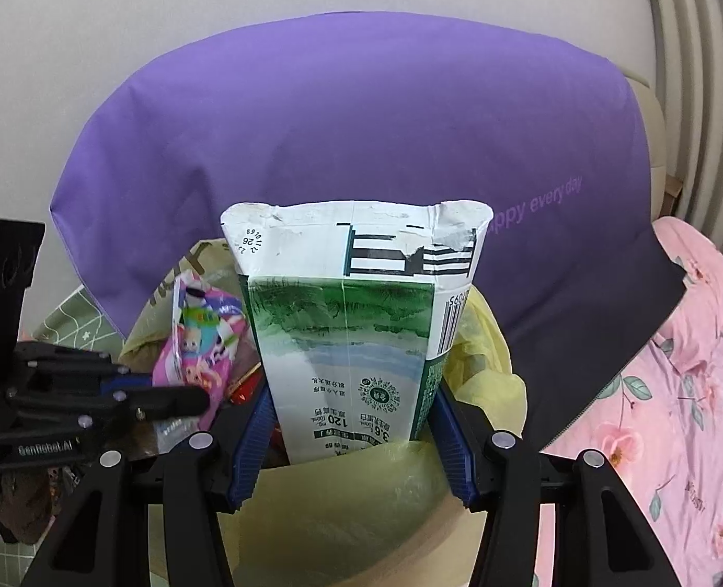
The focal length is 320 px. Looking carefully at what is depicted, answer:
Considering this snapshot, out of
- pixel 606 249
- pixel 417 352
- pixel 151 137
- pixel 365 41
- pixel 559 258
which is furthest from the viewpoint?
pixel 606 249

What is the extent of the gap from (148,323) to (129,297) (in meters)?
0.159

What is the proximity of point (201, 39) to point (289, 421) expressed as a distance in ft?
1.198

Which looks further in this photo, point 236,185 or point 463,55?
point 463,55

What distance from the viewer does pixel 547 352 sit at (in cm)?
43.5

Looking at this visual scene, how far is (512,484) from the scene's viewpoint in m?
0.060

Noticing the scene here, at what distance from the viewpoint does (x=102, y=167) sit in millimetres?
226

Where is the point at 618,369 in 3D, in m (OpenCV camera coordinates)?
(0.403, 0.116, 0.379)

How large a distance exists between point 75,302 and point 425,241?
42.5 centimetres

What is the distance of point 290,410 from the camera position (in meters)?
0.103

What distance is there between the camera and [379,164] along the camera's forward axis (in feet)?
0.905

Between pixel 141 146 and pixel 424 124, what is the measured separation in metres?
0.271

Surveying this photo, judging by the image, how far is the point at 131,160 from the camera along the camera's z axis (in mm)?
232

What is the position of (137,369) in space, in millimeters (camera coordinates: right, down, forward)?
(-147, 50, 173)

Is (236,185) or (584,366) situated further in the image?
(584,366)

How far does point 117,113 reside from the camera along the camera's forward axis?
8.29 inches

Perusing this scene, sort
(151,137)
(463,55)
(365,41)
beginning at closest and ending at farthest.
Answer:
(151,137), (365,41), (463,55)

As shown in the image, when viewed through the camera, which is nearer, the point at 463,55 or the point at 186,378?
the point at 186,378

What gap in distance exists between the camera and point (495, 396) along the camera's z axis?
11.4 centimetres

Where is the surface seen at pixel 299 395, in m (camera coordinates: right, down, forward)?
(-0.020, 0.033, 0.100)

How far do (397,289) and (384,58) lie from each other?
0.963ft

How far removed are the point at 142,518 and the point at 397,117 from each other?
1.055ft

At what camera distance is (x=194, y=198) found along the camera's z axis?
239mm
